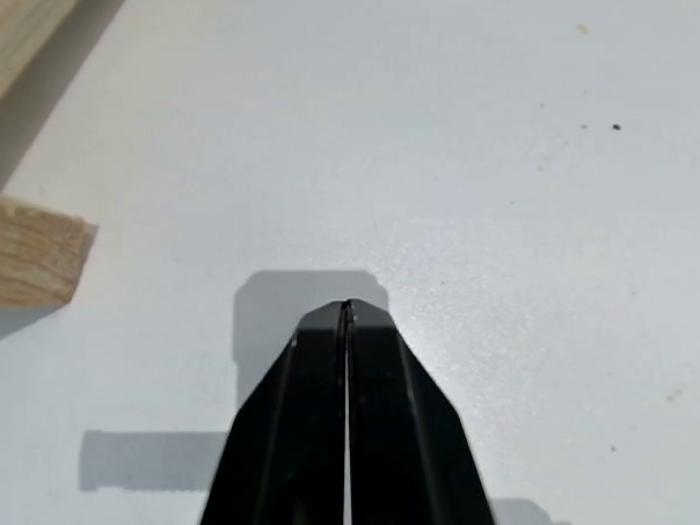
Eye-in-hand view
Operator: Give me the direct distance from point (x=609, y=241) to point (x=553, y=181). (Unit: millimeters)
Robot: Approximately 24 millimeters
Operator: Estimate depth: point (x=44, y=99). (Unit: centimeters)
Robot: Approximately 11.7 centimeters
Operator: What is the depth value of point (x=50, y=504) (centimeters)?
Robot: Approximately 9.0 centimeters
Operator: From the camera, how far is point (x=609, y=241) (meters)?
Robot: Approximately 0.107 meters
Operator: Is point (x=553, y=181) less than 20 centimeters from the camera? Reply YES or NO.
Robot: YES
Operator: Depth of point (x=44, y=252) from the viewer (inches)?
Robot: Approximately 3.5 inches
